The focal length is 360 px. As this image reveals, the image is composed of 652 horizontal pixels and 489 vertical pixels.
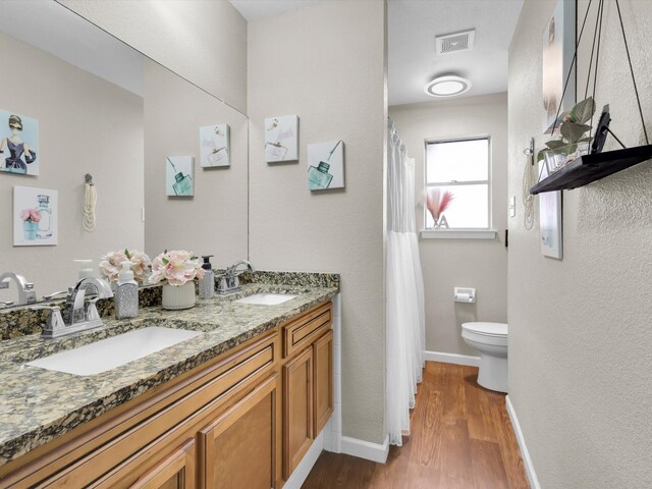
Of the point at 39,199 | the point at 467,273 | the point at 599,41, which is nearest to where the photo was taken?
the point at 599,41

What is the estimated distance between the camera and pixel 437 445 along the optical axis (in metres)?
2.09

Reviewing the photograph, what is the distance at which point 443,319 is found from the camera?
345 centimetres

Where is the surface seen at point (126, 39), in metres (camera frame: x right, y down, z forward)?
(-0.84, -0.86, 1.50)

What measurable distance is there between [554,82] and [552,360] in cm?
109

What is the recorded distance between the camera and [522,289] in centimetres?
202

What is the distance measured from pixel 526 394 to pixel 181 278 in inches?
72.3

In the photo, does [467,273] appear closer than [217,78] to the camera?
No

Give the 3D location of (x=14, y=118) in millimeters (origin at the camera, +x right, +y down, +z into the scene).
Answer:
(-955, -386, 1094)

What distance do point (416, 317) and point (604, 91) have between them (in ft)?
6.90

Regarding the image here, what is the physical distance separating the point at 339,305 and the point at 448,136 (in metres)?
2.27

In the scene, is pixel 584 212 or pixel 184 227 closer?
pixel 584 212

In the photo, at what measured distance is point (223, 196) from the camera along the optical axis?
6.98 feet

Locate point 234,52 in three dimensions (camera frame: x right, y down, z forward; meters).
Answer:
(-0.55, -1.16, 2.16)

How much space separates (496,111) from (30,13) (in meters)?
3.35

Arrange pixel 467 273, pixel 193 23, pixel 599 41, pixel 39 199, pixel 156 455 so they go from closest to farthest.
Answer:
pixel 156 455 < pixel 599 41 < pixel 39 199 < pixel 193 23 < pixel 467 273

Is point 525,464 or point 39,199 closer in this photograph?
point 39,199

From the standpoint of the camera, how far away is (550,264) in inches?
57.5

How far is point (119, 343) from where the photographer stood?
1.19m

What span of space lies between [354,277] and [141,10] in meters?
1.62

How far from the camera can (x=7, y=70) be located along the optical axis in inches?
42.8

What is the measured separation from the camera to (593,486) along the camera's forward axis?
3.31ft

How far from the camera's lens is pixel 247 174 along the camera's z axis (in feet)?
7.34
